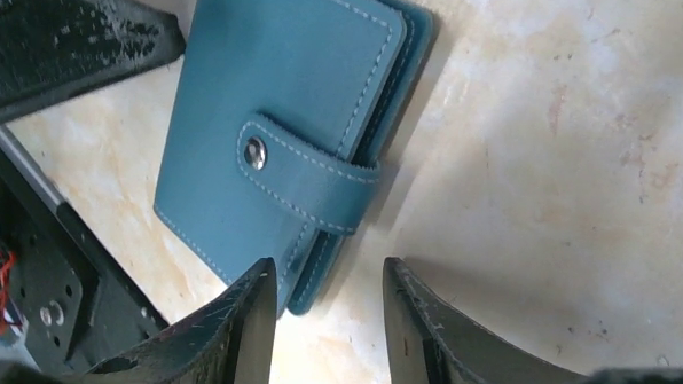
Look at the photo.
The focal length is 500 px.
Question: I need the approach-axis distance from the fingertips to the wallet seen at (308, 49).
Answer: Approx. 4 cm.

Question: Does the extended centerline of the gripper come within 2 cm of the wallet?
Answer: Nope.

